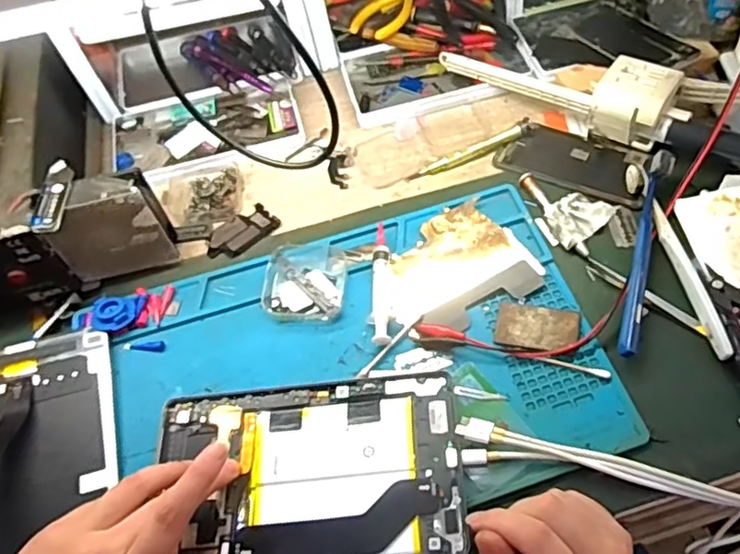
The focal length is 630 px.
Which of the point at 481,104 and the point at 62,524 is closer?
the point at 62,524

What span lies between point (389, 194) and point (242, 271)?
0.473 ft

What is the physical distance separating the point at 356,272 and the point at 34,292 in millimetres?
254

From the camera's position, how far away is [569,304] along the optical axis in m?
0.469

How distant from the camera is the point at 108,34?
61.9cm

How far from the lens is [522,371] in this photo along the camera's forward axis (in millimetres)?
444

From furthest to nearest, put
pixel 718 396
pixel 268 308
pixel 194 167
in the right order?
pixel 194 167 > pixel 268 308 > pixel 718 396

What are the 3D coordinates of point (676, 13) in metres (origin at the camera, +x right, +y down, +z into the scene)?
(0.300, -0.257, 0.599)

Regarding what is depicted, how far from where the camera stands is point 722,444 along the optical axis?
39.7cm

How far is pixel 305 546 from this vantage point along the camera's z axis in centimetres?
39.0

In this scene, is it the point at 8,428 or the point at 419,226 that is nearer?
the point at 8,428

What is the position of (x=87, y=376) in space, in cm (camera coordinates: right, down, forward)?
(-20.8, 7.5, 48.6)

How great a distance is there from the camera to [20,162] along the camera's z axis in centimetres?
51.9

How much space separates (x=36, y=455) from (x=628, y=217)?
0.481m

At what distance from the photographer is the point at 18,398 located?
47.1 cm

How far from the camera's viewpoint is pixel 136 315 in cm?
51.5

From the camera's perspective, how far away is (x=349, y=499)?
15.91 inches

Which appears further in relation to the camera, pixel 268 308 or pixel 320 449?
pixel 268 308

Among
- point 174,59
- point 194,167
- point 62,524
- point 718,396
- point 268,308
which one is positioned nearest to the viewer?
point 62,524

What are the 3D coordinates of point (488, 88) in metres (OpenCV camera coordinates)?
(0.118, -0.184, 0.616)

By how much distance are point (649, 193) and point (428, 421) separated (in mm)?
264

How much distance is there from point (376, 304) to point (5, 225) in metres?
0.275

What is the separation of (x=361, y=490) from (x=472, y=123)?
0.363 metres
